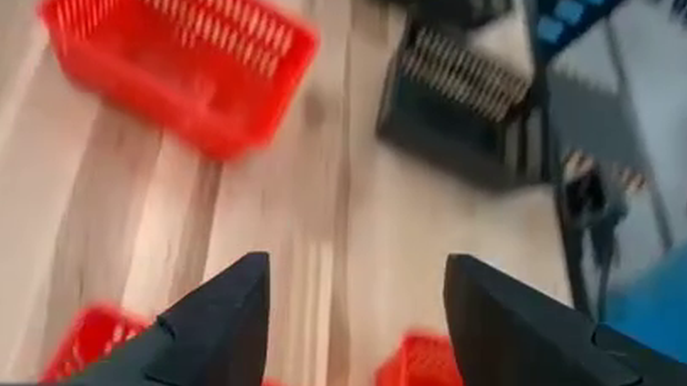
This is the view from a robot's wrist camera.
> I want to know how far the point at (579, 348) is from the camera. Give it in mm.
The camera is 69 mm from the point at (579, 348).
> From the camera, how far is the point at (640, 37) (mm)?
Looks like 2403 mm.
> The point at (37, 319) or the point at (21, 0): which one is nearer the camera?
That's the point at (37, 319).
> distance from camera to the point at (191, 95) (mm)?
385 mm, roughly.
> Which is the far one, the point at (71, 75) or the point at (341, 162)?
The point at (341, 162) sits farther back.
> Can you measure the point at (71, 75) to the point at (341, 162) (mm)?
Close to 200 mm.
